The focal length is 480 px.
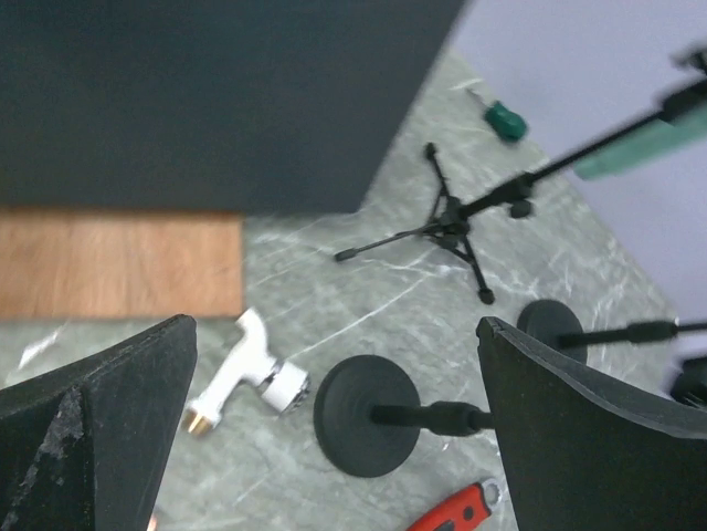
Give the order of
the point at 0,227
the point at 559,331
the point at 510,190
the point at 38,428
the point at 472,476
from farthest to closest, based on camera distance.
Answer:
the point at 559,331, the point at 472,476, the point at 510,190, the point at 0,227, the point at 38,428

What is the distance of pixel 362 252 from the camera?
0.498m

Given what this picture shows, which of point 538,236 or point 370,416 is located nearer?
point 370,416

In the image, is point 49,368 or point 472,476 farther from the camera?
point 472,476

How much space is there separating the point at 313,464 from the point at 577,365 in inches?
14.34

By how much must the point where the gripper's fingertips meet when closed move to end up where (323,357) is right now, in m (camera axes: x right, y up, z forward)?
(-0.022, -0.068, 0.300)

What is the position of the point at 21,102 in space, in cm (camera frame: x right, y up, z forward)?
(-19.6, 9.6, 28.0)

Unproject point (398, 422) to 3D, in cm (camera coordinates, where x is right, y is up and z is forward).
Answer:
(3.8, -13.2, 40.4)

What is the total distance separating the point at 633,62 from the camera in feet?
1.766

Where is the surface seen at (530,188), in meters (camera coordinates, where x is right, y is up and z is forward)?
(0.149, 0.065, 0.402)

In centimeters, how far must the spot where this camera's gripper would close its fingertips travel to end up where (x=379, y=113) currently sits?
26.5

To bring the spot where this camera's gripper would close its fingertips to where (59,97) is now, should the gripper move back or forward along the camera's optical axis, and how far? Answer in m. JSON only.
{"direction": "forward", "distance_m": 0.136}

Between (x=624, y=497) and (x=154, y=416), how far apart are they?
10.2cm

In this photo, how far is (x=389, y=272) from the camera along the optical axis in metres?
0.506

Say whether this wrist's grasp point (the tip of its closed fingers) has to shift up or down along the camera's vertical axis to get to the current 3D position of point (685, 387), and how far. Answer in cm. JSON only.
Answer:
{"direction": "down", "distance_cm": 3.2}

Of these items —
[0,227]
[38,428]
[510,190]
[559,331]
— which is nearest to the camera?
[38,428]

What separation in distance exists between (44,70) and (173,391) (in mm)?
237

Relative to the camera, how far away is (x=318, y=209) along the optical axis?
17.52 inches

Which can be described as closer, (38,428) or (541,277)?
(38,428)

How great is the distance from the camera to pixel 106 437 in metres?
0.097

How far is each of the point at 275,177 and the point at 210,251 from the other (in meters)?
0.085

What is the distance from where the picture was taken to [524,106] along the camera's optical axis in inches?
25.49

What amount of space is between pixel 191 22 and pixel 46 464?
26.4 cm

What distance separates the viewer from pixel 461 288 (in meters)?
0.548

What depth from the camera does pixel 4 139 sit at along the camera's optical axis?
295mm

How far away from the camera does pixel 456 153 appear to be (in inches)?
23.44
